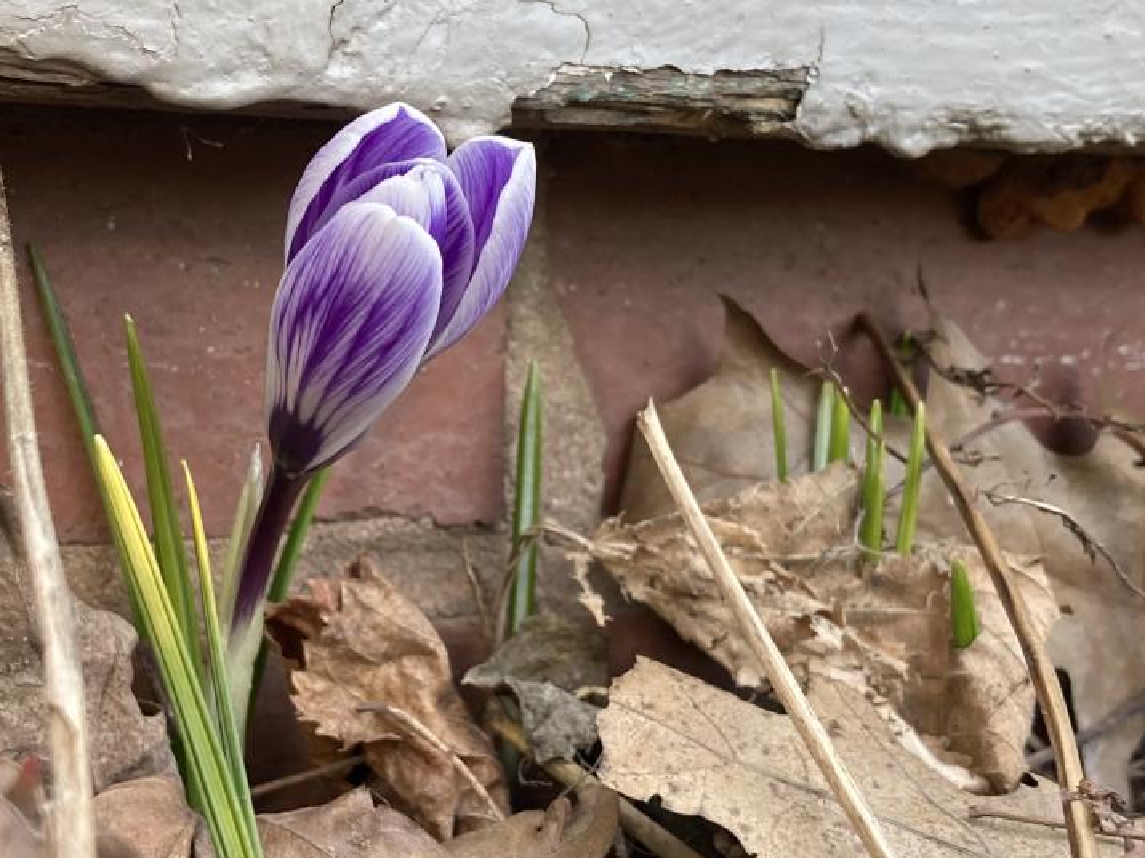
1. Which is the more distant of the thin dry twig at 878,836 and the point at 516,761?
The point at 516,761
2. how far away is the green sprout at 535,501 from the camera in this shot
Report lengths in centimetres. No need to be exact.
34 cm
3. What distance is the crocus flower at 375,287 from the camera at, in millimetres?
266 mm
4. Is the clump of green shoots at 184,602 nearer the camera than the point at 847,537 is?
Yes
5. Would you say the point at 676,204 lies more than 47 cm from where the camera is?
No
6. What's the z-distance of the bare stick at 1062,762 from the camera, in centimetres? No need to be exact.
27 cm
